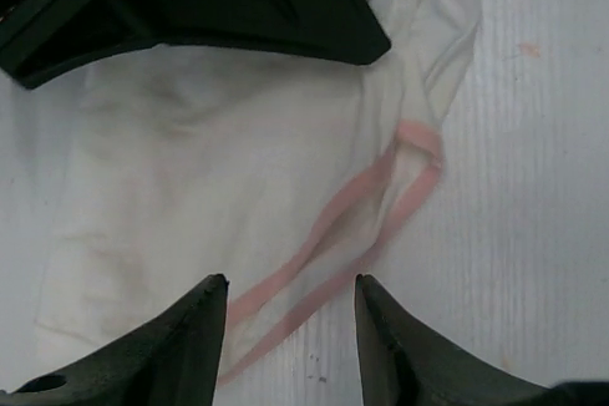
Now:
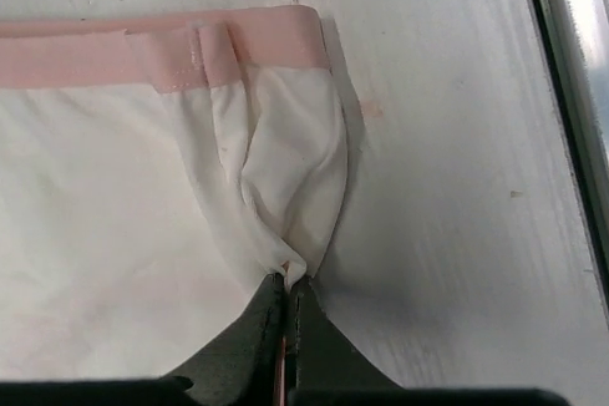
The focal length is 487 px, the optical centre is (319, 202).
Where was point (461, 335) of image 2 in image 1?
[545, 232]
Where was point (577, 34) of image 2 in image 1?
out of view
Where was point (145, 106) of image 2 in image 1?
hidden
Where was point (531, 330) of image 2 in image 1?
[596, 237]
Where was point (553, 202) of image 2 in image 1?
out of view
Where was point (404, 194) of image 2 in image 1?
[533, 118]
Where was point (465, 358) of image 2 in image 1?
[543, 250]
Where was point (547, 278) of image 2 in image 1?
out of view
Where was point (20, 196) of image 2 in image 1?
hidden
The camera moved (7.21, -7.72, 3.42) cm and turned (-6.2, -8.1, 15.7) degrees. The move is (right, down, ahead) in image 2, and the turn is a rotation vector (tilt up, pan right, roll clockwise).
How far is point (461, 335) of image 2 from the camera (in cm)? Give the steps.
In image 1: (545, 232)
Lens distortion: small
Without the rotation = (545, 232) rotated by (6.2, 8.1, -15.7) degrees = (628, 102)
Disparity in y = 102 - 335 = -233 px
Pixels from centre = 102 - 202 = -100 px
Depth = (focal length × move down - pixels from centre × move ahead) / disparity = (487 × (-7.72) - (-100) × 3.42) / (-233) = (-3759.64 - (-342)) / (-233) = -3417.64 / (-233) = 14.7 cm
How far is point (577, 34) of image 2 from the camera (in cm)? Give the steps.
In image 1: out of view, so can't triangulate
Depth ≈ 11.8 cm
